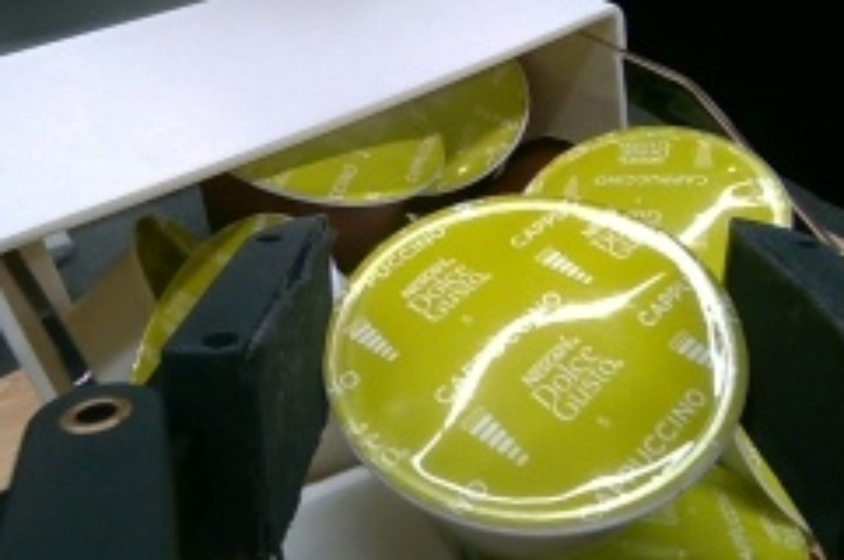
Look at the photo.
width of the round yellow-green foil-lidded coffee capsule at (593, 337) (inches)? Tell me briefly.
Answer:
1.8 inches, roughly.
